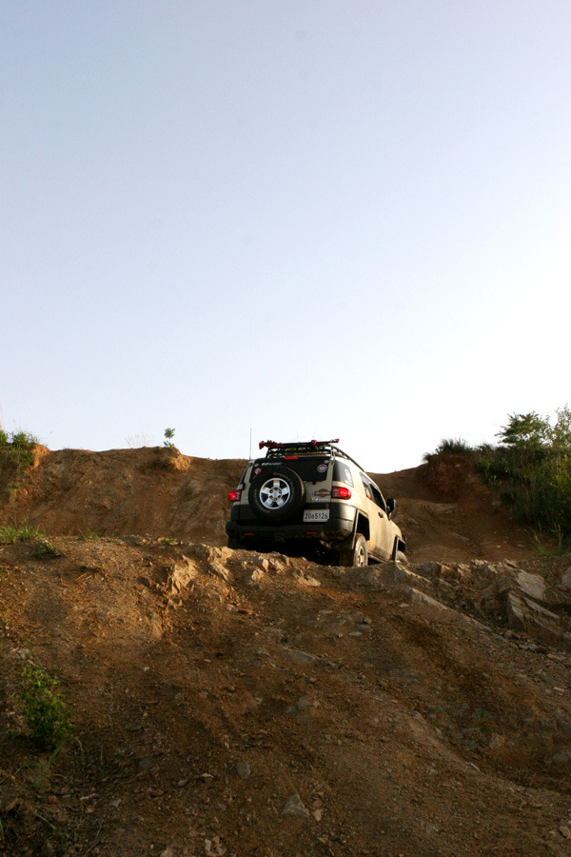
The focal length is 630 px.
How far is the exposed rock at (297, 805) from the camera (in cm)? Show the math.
Edge pixels: (282, 811), (309, 811)
Physical size ≈ 14.6 cm
Size in the image = 309 - 282 = 27 px
Distance = focal length · physical size / size in the image = 630 · 14.6 / 27 = 340.7 cm
